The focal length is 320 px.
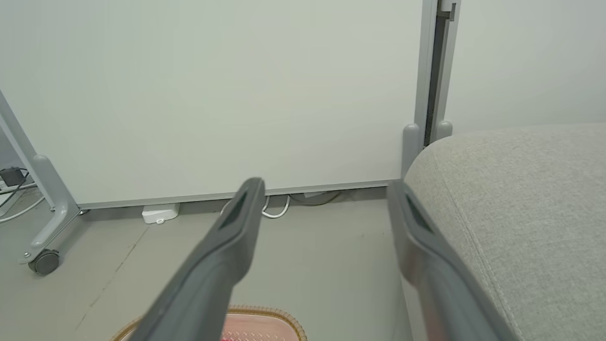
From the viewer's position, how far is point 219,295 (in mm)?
74

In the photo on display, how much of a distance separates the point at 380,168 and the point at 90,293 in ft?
2.490

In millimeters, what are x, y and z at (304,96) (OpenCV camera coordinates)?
(5, -170, 723)

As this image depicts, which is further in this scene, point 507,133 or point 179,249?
point 179,249

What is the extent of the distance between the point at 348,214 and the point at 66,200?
31.16 inches

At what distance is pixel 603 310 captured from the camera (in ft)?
0.647

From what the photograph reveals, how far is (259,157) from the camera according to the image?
32.17 inches

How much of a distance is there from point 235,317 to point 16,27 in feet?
2.453

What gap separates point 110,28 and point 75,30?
0.249 ft

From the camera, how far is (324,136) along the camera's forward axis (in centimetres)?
77.6

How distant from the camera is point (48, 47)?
0.692 metres

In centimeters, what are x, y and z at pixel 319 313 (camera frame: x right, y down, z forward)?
(3.4, 29.1, 62.7)

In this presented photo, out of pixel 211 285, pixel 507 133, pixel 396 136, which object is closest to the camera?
pixel 211 285

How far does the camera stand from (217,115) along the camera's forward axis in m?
0.759

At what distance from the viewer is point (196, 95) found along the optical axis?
0.735 metres

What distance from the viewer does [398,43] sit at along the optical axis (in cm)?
65.0

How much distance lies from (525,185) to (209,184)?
740mm

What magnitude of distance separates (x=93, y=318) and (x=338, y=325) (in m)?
0.523

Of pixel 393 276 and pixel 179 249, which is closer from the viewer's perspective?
pixel 393 276

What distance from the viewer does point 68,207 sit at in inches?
35.81

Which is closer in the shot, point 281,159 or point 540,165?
point 540,165

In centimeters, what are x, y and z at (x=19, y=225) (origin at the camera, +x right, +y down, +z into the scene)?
(-88.9, 17.3, 101.3)

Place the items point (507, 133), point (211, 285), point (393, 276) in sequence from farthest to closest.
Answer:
point (393, 276) > point (507, 133) > point (211, 285)
